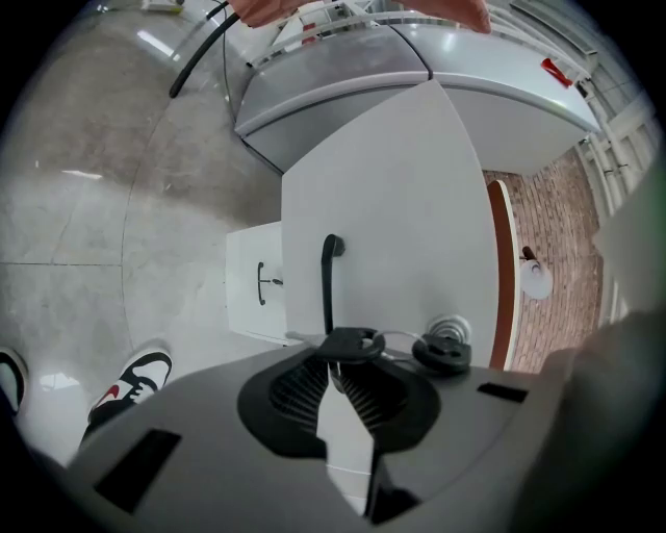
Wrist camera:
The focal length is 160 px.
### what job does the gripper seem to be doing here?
It looks like it's lining up with a black handle on a white panel, probably to open or close it.

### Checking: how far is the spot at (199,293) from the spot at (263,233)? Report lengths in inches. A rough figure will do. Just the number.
10

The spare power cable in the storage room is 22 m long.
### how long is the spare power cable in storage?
It's 22 m long.

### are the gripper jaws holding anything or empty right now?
They look empty, with nothing visible gripped between them.

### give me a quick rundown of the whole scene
A wide fisheye view shows a gripper in front of white furniture panels with black handles, with a shiny grey floor on the left. There are large grey-white units and white rails at the top, and a brick-patterned surface with a round white fixture on the right. Someone's black and white sneakers show at the lower left.

